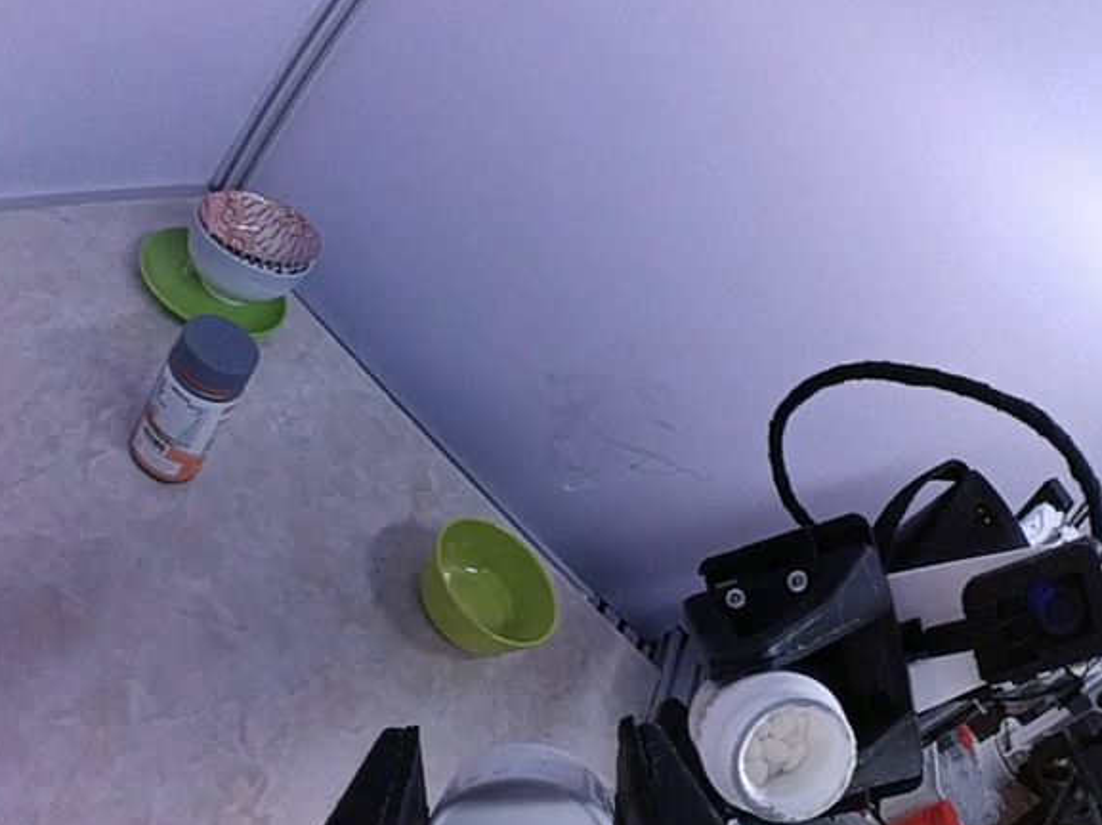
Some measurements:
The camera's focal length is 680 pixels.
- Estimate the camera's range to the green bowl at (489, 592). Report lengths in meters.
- 0.529 m
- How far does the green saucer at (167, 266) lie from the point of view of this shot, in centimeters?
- 53.6 cm
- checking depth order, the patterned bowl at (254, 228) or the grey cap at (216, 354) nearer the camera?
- The grey cap
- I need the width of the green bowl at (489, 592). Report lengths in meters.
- 0.109 m
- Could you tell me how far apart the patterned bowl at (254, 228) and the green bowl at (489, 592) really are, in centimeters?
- 39.5 cm
